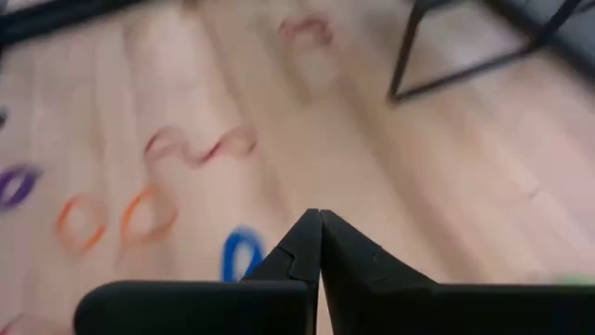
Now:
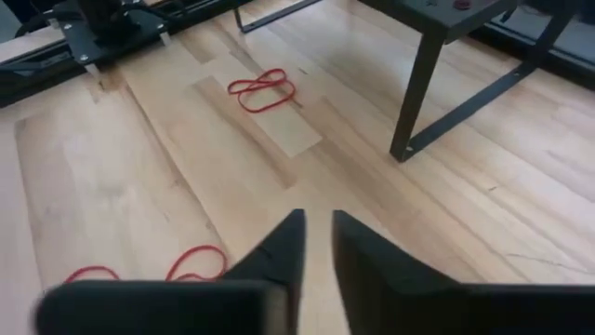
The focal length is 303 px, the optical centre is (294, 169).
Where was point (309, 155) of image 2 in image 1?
[326, 88]
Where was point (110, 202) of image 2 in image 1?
[183, 95]
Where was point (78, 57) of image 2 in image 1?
out of view
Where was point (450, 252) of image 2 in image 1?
[404, 170]
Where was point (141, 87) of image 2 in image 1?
[214, 15]
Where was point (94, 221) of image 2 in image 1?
[172, 106]
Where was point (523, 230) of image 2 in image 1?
[464, 167]
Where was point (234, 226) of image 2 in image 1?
[262, 126]
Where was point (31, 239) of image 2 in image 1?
[133, 110]
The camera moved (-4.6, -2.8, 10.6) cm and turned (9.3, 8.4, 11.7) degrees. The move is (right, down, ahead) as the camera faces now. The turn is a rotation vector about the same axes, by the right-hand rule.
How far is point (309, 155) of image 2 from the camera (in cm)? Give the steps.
Same point in image 1: (326, 88)
Lens distortion: small
Corrected for the turn = (326, 88) rotated by (-9.3, -8.4, -11.7) degrees = (270, 139)
Parallax in x = 270 - 309 = -39 px
Pixels from centre = 270 - 294 = -24 px
Depth = (focal length * move right - pixels from centre * move ahead) / parallax = (303 * (-4.6) - (-24) * 10.6) / (-39) = (-1393.8 - (-254.4)) / (-39) = -1139.4 / (-39) = 29.2 cm
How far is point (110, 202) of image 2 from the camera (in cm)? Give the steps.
Same point in image 1: (183, 95)
Lens distortion: small
Corrected for the turn = (183, 95) rotated by (-9.3, -8.4, -11.7) degrees = (124, 172)
Parallax in y = 172 - 202 = -30 px
Pixels from centre = 172 - 169 = 3 px
Depth = (focal length * move down - pixels from centre * move ahead) / parallax = (303 * (-2.8) - 3 * 10.6) / (-30) = (-848.4 - 31.8) / (-30) = -880.2 / (-30) = 29.3 cm
